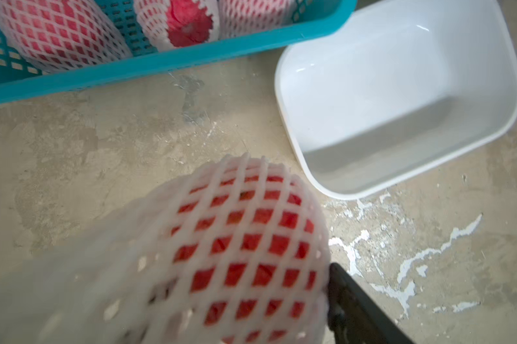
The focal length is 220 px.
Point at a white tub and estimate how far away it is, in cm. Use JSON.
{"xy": [399, 92], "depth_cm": 28.3}
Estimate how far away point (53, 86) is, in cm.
16.9
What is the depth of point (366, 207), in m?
0.288
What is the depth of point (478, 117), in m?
0.252
